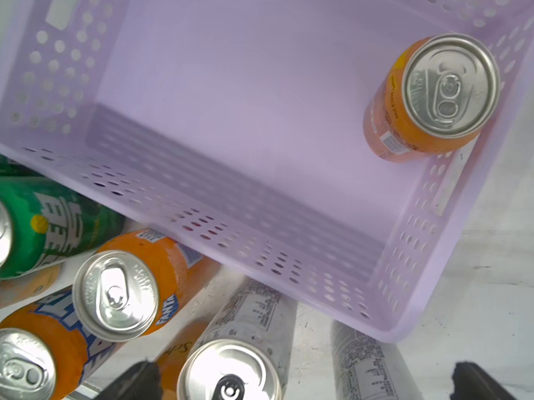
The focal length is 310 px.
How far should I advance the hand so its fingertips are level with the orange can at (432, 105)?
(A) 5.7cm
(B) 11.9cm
B

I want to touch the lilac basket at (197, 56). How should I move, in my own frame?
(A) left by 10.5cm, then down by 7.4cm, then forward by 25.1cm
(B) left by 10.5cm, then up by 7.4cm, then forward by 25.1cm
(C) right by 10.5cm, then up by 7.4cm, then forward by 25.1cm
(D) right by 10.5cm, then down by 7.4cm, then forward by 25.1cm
B

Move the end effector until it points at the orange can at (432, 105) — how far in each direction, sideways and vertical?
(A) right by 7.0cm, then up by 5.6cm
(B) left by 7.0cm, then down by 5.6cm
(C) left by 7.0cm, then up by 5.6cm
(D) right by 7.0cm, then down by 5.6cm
A

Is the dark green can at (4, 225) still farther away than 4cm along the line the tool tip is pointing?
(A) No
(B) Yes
B

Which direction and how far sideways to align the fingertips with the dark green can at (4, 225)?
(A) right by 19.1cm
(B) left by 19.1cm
B

